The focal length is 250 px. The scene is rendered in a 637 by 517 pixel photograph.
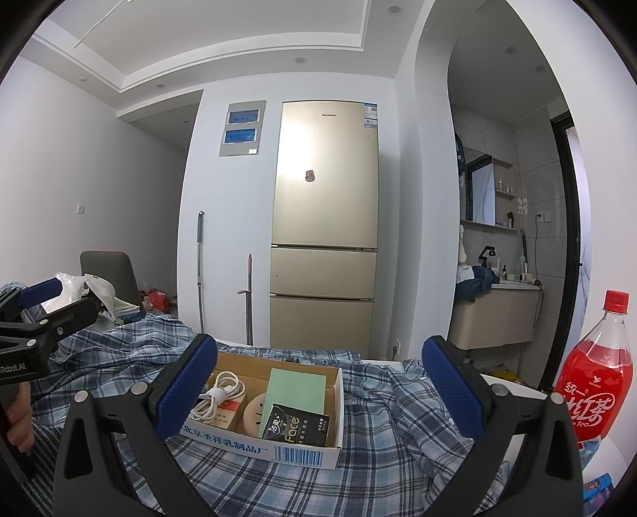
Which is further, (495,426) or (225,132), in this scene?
(225,132)

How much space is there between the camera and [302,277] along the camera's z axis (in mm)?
1194

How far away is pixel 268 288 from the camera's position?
1.713 m

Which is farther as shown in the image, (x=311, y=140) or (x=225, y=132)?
(x=225, y=132)

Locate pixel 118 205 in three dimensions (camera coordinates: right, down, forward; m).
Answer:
(-2.331, -0.703, 2.106)

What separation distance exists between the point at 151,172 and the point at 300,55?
97.51 inches

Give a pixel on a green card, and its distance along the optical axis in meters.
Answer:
[297,388], 0.266 meters

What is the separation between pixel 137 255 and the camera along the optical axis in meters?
2.529

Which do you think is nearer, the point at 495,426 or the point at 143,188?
the point at 495,426

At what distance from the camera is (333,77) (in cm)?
158.5

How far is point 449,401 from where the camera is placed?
0.233 feet

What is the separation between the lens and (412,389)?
0.967ft

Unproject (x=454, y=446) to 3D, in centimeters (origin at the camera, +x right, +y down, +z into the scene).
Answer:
(14.6, 19.3, 17.7)

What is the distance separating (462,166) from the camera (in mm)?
1236

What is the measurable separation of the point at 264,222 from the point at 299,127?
0.747 m

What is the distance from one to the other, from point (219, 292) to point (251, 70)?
188.6 centimetres

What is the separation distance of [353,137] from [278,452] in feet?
4.210

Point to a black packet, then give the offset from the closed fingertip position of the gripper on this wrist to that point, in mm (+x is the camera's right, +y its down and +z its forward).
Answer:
(299, 428), offset (-20, 129, 80)

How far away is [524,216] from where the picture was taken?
4.975ft
